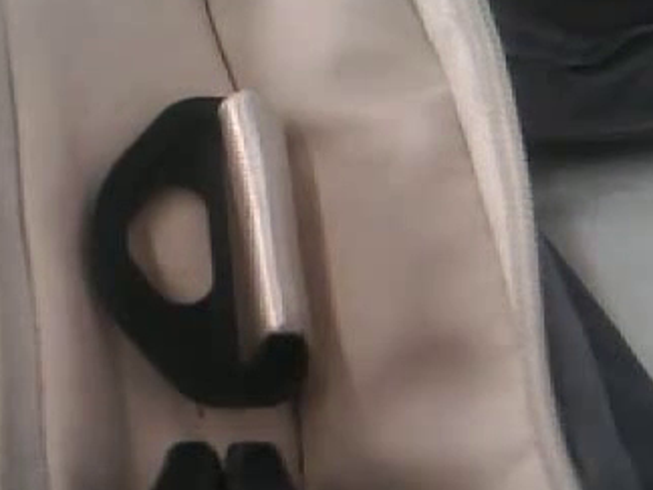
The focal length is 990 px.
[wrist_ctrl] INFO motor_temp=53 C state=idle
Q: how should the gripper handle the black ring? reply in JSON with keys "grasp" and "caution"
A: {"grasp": "pinch the curved outer side of the ring", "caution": "pull gently, it's held by a fabric loop"}
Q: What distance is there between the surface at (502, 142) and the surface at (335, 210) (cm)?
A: About 3 cm, straight-line.
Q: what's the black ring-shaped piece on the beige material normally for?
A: attaching a strap, hook or clip
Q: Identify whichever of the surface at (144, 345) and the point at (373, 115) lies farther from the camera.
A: That's the point at (373, 115).
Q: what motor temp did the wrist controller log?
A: 53 C
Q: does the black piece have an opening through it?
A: Yes, there's a hole through it.
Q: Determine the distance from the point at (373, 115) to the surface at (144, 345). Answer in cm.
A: Estimated: 6 cm.
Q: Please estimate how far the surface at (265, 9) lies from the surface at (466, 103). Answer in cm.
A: Somewhere around 4 cm.
